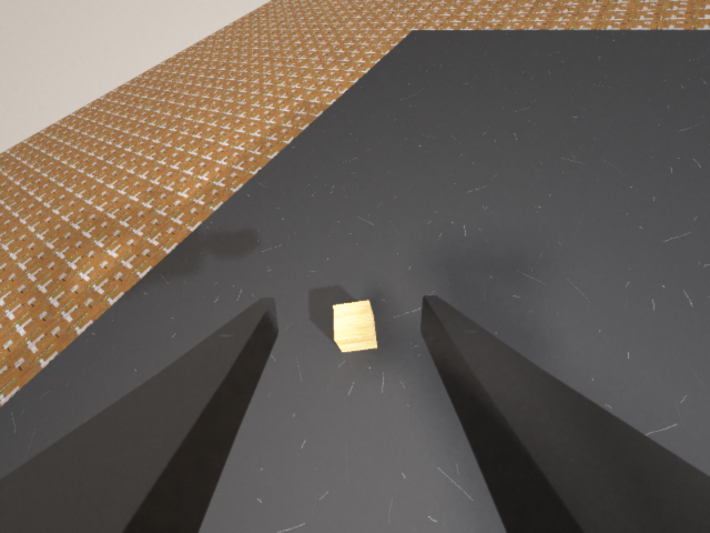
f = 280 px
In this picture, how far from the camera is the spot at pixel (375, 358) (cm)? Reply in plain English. Measured from the camera, the spot at pixel (375, 358) is 28 cm away.
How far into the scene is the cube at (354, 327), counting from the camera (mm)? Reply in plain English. The estimated depth of the cube at (354, 327) from the camera is 263 mm.
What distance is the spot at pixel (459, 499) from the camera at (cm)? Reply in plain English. The distance between the lens and the spot at pixel (459, 499) is 21 cm.
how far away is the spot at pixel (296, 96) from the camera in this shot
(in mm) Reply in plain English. The camera is separated from the spot at pixel (296, 96) by 2370 mm.
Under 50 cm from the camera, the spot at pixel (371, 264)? yes
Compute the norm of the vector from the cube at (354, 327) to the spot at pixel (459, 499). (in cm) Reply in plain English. A straight line from the cube at (354, 327) to the spot at pixel (459, 499) would be 15 cm long.
